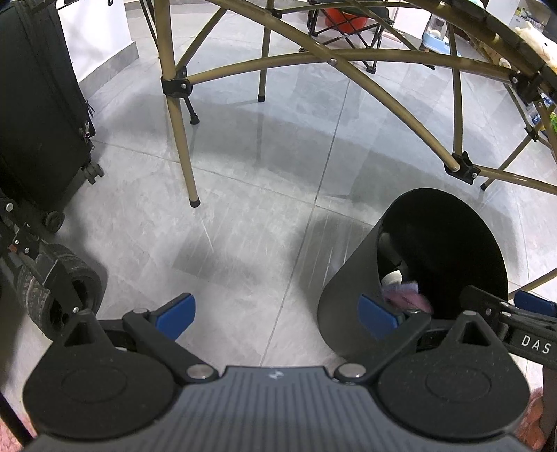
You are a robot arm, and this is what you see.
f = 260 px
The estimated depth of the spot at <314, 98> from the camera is 78 cm.
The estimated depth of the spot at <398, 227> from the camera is 36 cm.
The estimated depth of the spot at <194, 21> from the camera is 113 cm.
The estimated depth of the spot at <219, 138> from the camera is 66 cm.
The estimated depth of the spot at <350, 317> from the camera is 31 cm.
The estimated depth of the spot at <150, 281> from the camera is 47 cm.
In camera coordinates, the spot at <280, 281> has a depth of 50 cm.
